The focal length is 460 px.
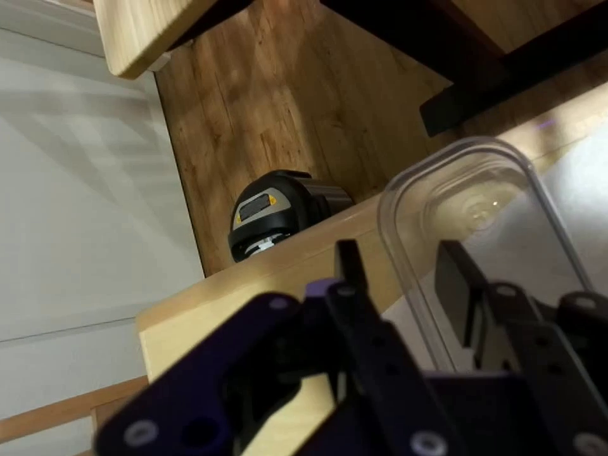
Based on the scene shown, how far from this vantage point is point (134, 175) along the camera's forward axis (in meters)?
1.591

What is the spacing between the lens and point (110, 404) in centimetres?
103.4

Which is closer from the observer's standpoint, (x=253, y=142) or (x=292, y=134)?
(x=292, y=134)

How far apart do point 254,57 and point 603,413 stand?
1.552 metres

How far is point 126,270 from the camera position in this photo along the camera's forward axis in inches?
55.83

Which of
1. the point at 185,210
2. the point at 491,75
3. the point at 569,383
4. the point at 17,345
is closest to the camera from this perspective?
the point at 569,383

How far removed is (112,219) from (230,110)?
519 mm

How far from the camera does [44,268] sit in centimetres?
124.4

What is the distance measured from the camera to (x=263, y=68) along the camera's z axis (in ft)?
4.841

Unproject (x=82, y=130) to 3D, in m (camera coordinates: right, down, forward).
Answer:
(-0.709, -0.314, 1.513)

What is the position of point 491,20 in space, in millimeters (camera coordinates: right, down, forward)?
(401, -445, 986)

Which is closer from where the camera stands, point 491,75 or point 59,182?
point 491,75

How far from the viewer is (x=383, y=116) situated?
3.933 ft

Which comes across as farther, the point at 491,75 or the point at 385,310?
the point at 491,75

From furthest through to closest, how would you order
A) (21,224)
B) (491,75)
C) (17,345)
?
(21,224)
(17,345)
(491,75)

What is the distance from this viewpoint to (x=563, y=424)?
72 mm

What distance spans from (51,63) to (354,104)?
1.011 meters

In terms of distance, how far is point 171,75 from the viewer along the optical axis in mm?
1777

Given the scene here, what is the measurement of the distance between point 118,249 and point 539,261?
4.480 feet

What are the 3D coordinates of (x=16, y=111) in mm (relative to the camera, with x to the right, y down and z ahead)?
(-833, -337, 1373)

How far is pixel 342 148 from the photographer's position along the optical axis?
1281 millimetres

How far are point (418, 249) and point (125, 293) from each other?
4.149 ft

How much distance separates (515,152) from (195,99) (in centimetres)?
157.7
